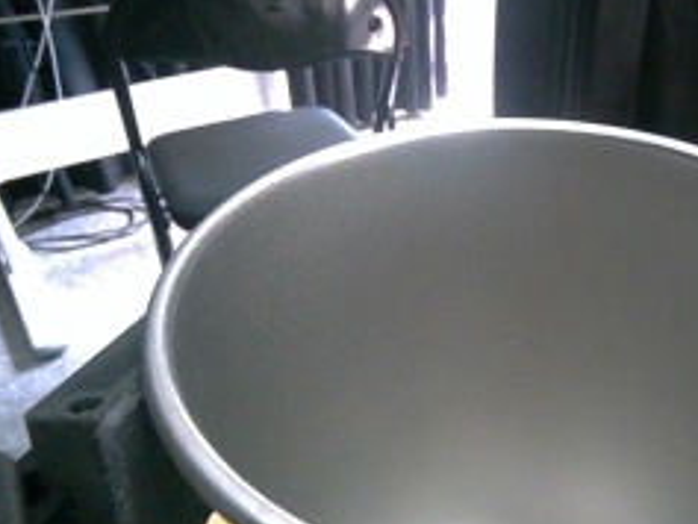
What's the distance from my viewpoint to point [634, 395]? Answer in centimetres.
I'd say 11 centimetres.
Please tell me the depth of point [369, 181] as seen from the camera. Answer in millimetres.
That's 105 millimetres.
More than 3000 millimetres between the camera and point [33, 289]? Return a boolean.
False
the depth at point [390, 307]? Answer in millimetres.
It's 117 millimetres away.
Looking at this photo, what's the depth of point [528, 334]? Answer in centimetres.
Close to 12 centimetres.
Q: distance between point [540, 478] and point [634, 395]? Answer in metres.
That's roughly 0.03 metres.
